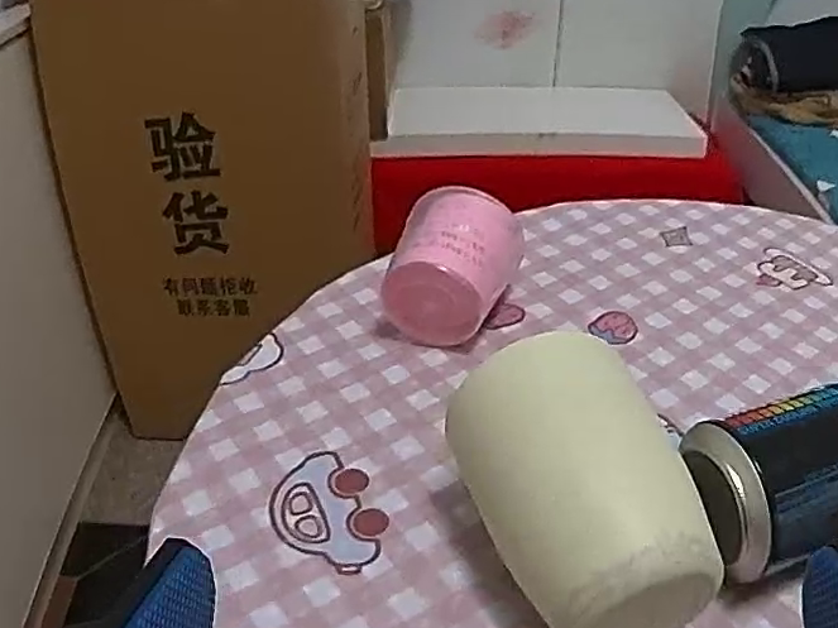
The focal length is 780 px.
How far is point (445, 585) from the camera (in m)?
0.28
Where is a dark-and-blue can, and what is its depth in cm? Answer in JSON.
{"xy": [798, 473], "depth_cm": 25.4}
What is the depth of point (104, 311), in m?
1.12
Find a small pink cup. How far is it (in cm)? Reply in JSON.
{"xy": [454, 262], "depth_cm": 37.6}
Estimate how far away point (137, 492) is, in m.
1.18
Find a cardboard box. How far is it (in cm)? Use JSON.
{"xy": [201, 67], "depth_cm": 90.2}
